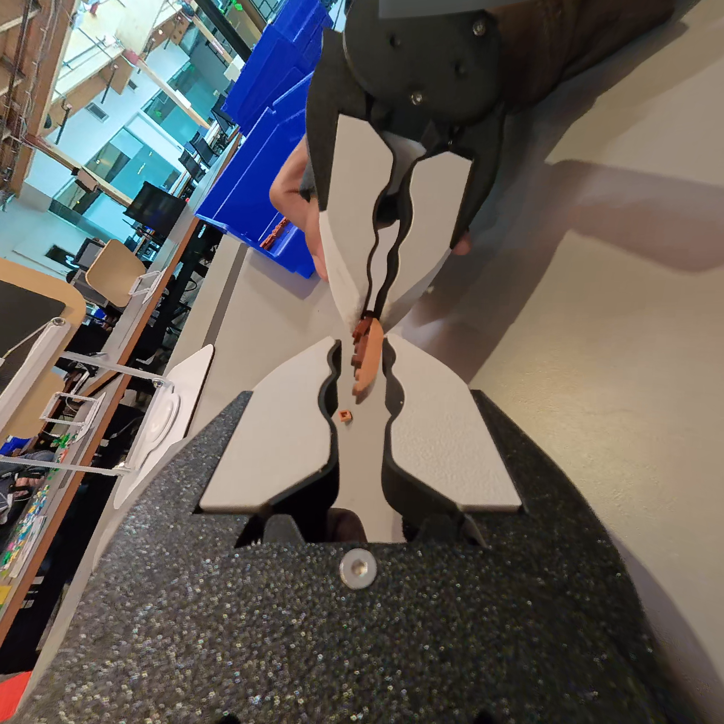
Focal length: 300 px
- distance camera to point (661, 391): 12.0cm
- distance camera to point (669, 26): 19.2cm
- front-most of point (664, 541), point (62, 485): Point (664, 541)
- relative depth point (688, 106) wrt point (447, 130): 2.2cm
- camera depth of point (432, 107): 13.2cm
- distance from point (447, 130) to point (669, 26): 19.4cm
